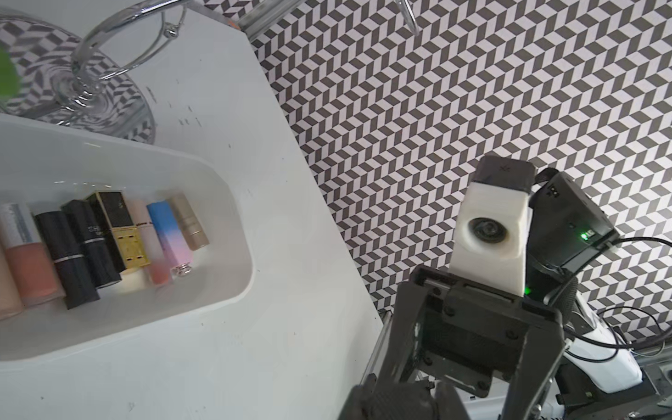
In the actual world, the storage box at pixel <207, 172> is how far from the surface at <480, 217>, in inches? A rough figure will do.
14 inches
How big is the depth gap between the surface at <409, 144> and the storage box at pixel <207, 172>, in inches? A rough figure will do.
12 inches
Say whether the surface at <480, 217> is located less than 9 inches from the camera that shot this.
Yep
So how far is the surface at <160, 92> from the surface at <541, 64>, in inches? A rough figure will do.
27 inches
Does the camera see the surface at <541, 64> from a shorter distance than the surface at <126, 122>?
Nope
How far does the surface at <160, 92> lie from the point of view of this shot, in inches? A rough figure will do.
19 inches
Depth reading at the surface at <447, 36>, in inches? A rough figure will do.
25 inches
what is distance of the surface at <275, 406> to the camera
(Unit: inches) A rough figure will do.
17 inches
